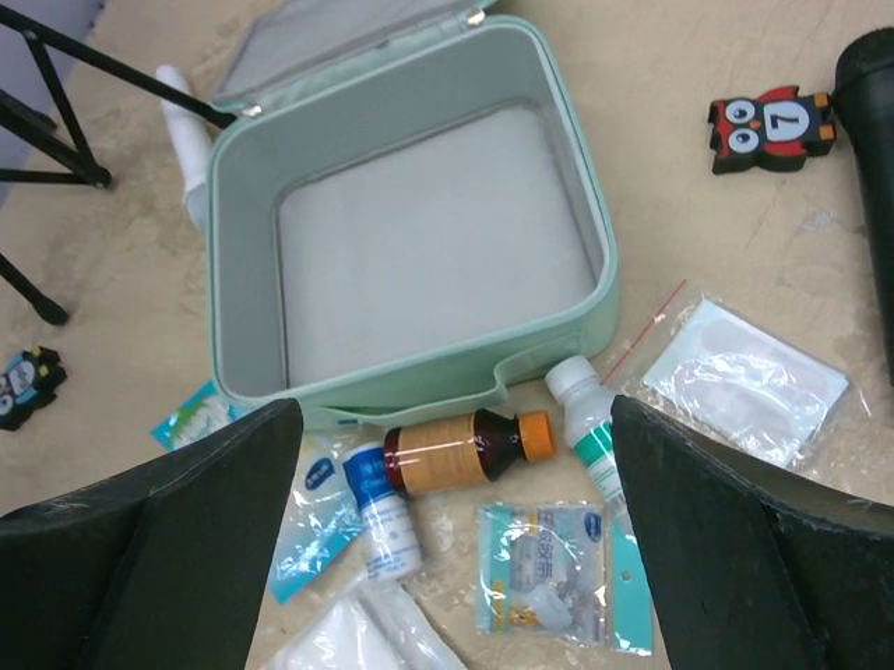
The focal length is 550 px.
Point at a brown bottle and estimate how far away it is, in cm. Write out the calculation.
Pixel: (464, 450)
Edges: (385, 467), (551, 432)
Span in the image = √((551 - 385)² + (467 - 432)²) = 170 px
Real span ≈ 9.9 cm
Distance = focal length · real span / span in the image = 550 · 9.9 / 170 = 32.0 cm
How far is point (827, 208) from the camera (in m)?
0.34
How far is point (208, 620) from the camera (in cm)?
9.6
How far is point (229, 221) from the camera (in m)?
0.39
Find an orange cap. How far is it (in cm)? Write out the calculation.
Pixel: (538, 445)
Edges: (532, 412), (541, 460)
Span in the image = √((541 - 532)² + (460 - 412)²) = 49 px
Real span ≈ 2.8 cm
Distance = focal length · real span / span in the image = 550 · 2.8 / 49 = 31.4 cm
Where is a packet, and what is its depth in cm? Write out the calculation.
Pixel: (541, 554)
Edges: (540, 632), (542, 506)
Span in the image = √((542 - 540)² + (632 - 506)²) = 126 px
Real span ≈ 6.8 cm
Distance = focal length · real span / span in the image = 550 · 6.8 / 126 = 29.7 cm
